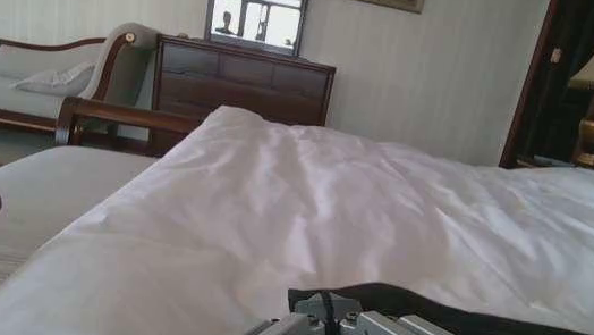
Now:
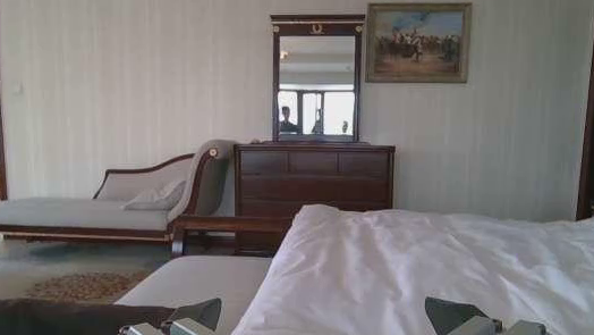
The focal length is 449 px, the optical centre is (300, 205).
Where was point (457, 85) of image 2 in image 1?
[410, 14]
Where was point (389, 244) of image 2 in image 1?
[312, 158]
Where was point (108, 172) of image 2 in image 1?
[0, 42]
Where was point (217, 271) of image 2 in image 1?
[104, 167]
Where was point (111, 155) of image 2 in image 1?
[7, 25]
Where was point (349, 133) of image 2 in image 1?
[290, 47]
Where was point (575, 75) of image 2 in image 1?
[527, 27]
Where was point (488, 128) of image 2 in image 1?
[432, 67]
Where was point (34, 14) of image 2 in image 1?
out of view
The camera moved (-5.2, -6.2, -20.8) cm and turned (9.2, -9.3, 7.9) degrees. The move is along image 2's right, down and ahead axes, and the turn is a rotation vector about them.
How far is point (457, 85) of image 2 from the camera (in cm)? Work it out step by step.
Same point in image 1: (410, 14)
Lens distortion: small
Corrected for the turn = (410, 14) rotated by (-9.2, 9.3, -7.9) degrees = (459, 69)
Parallax in y = 69 - 85 = -16 px
Pixels from centre = 69 - 205 = -136 px
Depth = (focal length * move down - pixels from centre * move ahead) / parallax = (449 * (-6.2) - (-136) * (-20.8)) / (-16) = (-2783.8 - 2828.8) / (-16) = -5612.6 / (-16) = 350.8 cm
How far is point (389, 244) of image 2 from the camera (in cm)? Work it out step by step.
Same point in image 1: (312, 158)
Lens distortion: small
Corrected for the turn = (312, 158) rotated by (-9.2, 9.3, -7.9) degrees = (384, 224)
Parallax in y = 224 - 244 = -20 px
Pixels from centre = 224 - 205 = 19 px
Depth = (focal length * move down - pixels from centre * move ahead) / parallax = (449 * (-6.2) - 19 * (-20.8)) / (-20) = (-2783.8 - (-395.2)) / (-20) = -2388.6 / (-20) = 119.4 cm
